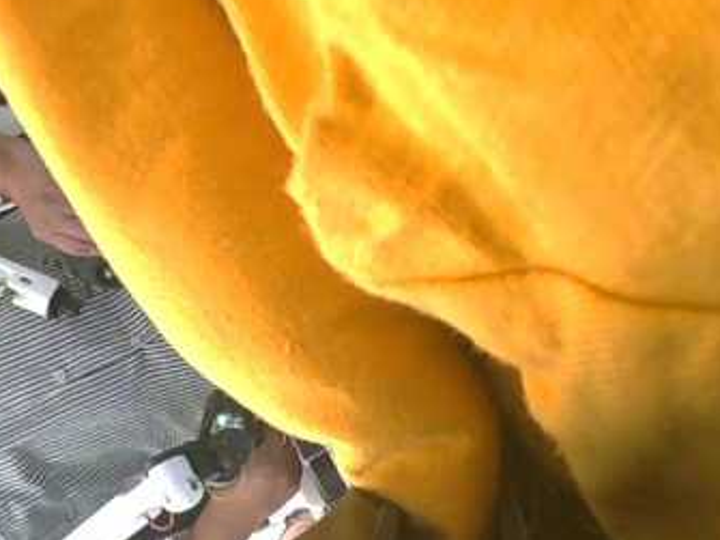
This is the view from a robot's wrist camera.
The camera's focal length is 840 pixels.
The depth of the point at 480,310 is 3.6 in.
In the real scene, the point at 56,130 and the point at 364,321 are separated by 1.8 in, point to point.
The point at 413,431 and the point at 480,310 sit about 0.9 in from each other.
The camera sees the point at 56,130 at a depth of 4.4 in.
